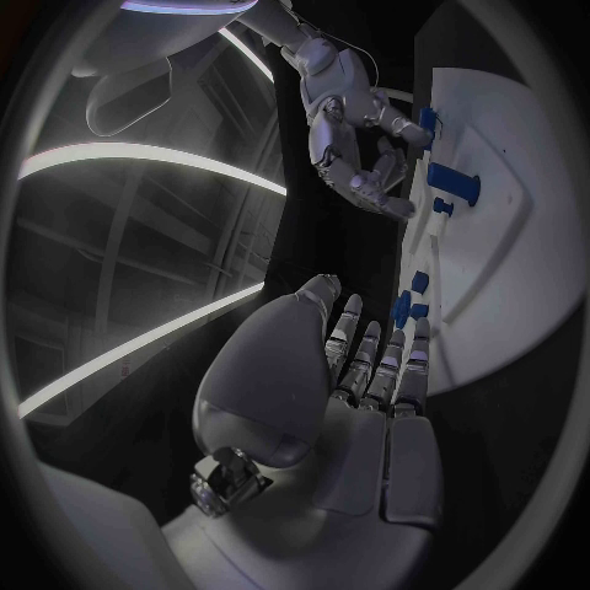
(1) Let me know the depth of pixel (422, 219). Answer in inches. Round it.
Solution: around 8 in
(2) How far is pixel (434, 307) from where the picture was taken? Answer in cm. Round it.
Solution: around 12 cm
